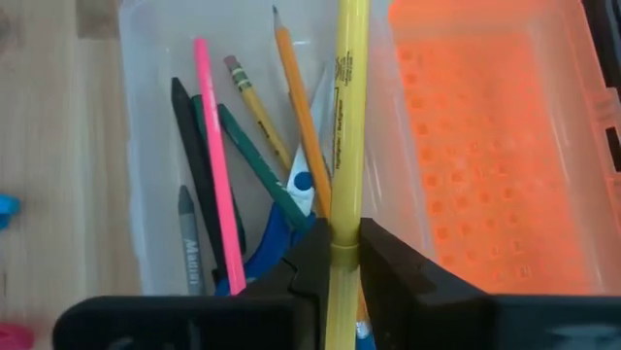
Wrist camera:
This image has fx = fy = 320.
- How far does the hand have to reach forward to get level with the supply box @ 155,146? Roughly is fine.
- 7 cm
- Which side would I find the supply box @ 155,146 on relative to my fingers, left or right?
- left
